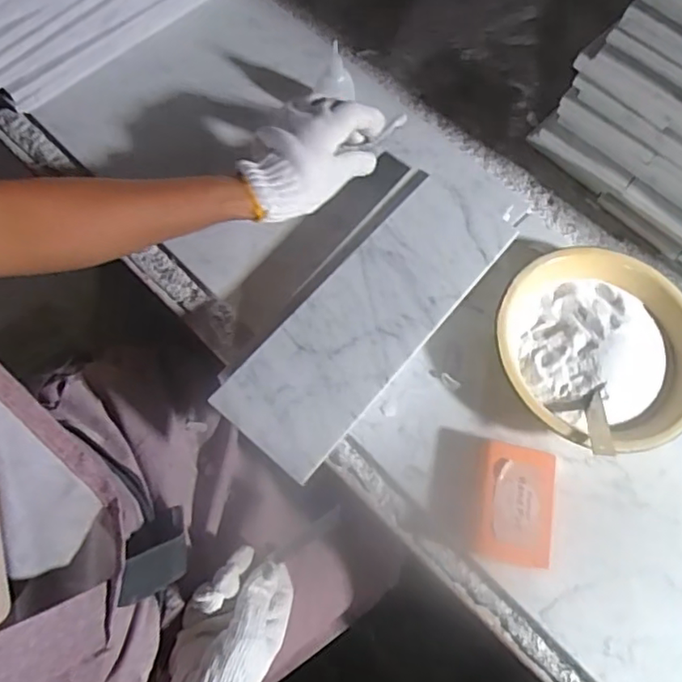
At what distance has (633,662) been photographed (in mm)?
466

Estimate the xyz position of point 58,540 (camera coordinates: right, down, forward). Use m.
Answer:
(-0.160, 0.112, 0.340)

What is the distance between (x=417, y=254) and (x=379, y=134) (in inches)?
4.70

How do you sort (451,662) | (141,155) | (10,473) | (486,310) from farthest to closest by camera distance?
(451,662)
(141,155)
(486,310)
(10,473)

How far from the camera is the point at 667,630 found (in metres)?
0.476

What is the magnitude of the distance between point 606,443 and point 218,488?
1.149 ft

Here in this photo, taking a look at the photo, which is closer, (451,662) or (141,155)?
(141,155)

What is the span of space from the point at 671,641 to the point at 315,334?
385 mm

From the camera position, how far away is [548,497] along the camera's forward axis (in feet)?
1.558

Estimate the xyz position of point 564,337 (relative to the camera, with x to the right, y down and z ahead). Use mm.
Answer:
(207, -3, 535)

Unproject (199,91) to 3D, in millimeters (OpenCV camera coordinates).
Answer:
(-162, -286, 670)

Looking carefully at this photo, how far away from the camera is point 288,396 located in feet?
1.585

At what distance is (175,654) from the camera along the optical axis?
1.597 ft

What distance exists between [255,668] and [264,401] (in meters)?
0.209

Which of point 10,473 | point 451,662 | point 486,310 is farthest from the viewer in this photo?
point 451,662

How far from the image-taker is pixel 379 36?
71.6 cm

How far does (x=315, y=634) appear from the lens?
60.1cm

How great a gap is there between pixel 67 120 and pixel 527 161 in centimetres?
51.6

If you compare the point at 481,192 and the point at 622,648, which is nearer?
the point at 622,648

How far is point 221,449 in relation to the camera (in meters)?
0.597

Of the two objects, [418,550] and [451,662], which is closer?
[418,550]

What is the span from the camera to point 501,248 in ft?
1.772

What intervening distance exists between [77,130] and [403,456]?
1.640 feet
